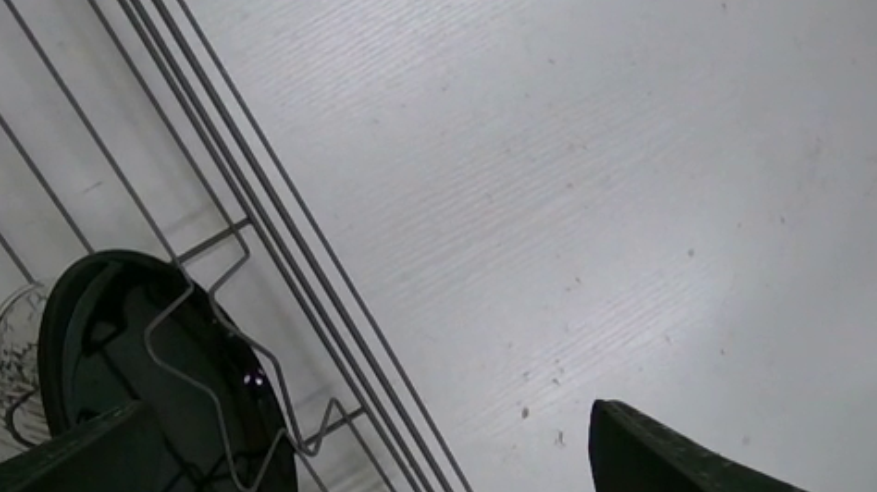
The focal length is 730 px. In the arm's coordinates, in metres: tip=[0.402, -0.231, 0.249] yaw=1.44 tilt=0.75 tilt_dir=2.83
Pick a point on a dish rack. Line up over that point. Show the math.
Dish rack: at (24, 106)
Where the gripper would land: (311, 303)
Offset right in the picture ~ -0.129 m
Offset up in the picture ~ 0.094 m
Picture right, in the arm's axes = (cos(yaw), sin(yaw)) = (cos(1.44), sin(1.44)) = (0.130, 0.991)
Picture up, in the arm's axes = (-sin(yaw), cos(yaw)) = (-0.991, 0.130)
Move = offset right * picture right + offset up * picture up = -0.129 * (0.130, 0.991) + 0.094 * (-0.991, 0.130) = (-0.110, -0.116) m
New position = tip + move = (0.402, -0.231) + (-0.110, -0.116) = (0.292, -0.347) m
Length of the move = sqrt((-0.110)**2 + (-0.116)**2) = 0.160 m
Lined up already (within 0.02 m)? 0.160 >= 0.02, so no
